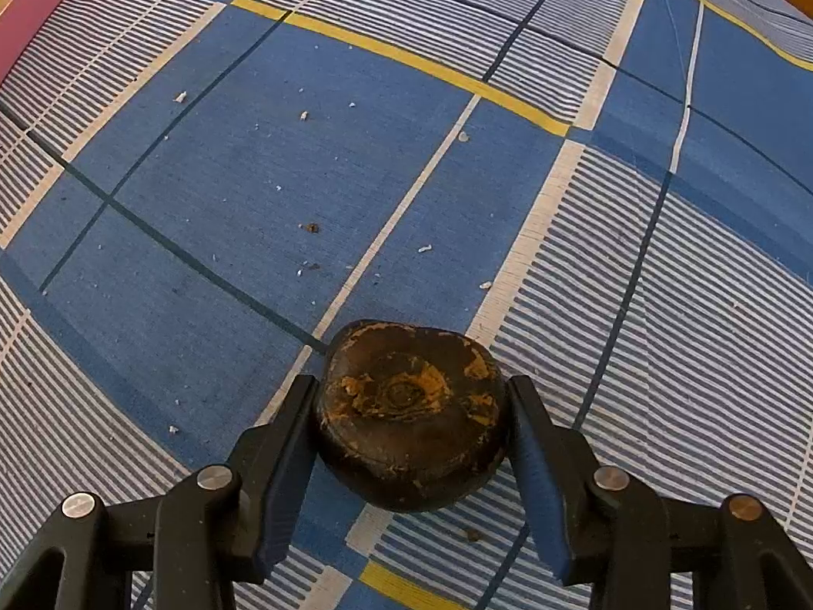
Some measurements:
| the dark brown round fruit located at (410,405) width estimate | 4.5 cm. |
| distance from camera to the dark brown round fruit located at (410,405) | 10.2 cm. |
